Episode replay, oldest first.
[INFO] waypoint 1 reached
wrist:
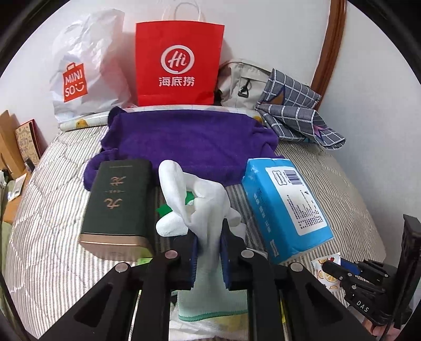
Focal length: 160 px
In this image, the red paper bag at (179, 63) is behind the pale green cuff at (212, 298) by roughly 23 cm.
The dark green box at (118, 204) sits 15 cm from the camera.
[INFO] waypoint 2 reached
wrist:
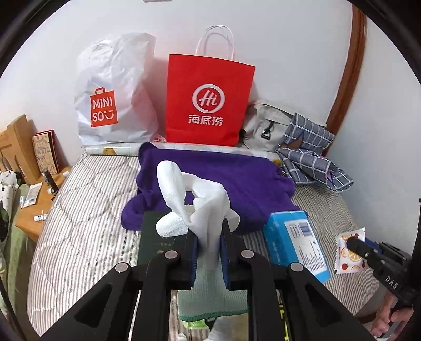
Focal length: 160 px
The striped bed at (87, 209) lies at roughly 28 cm from the camera.
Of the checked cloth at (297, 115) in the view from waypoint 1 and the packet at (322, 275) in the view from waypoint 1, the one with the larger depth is the checked cloth.
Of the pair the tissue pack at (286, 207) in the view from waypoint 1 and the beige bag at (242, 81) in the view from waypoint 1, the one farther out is the beige bag.
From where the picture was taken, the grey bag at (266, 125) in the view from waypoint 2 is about 48 cm away.
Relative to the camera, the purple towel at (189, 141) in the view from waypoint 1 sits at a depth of 34 cm.
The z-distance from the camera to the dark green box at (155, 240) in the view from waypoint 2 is 20 cm.
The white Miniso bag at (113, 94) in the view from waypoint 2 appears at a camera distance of 30 cm.
